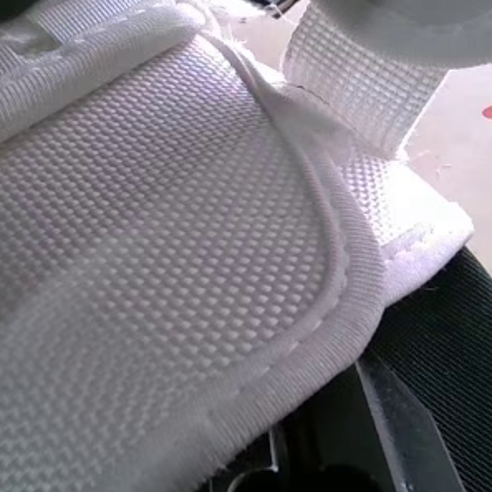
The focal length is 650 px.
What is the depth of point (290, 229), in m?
0.07
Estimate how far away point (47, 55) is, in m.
0.08
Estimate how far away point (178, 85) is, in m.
0.08
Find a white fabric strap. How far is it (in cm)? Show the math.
Pixel: (380, 95)
Edge pixels: (287, 50), (417, 115)
Size in pixels = √((417 − 287)² + (115 − 50)²) = 145 px
Real size ≈ 2.0 cm
Distance from the camera = focal length × real size / size in pixels = 650 × 2.0 / 145 = 9.0 cm
